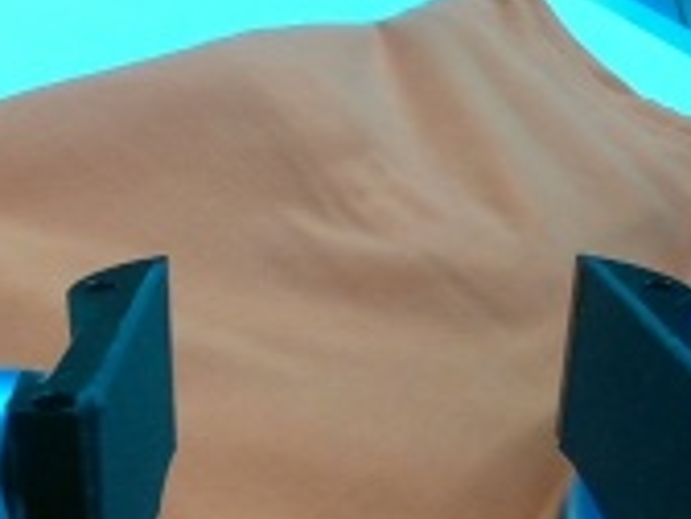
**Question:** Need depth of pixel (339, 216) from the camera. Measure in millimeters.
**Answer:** 277

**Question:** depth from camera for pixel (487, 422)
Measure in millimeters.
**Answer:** 229

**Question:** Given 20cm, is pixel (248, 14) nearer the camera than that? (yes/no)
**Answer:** No.

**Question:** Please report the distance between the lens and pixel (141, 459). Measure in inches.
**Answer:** 3.6

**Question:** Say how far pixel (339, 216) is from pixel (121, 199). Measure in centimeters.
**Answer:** 7.0

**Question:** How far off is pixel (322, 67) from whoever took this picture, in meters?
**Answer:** 0.313

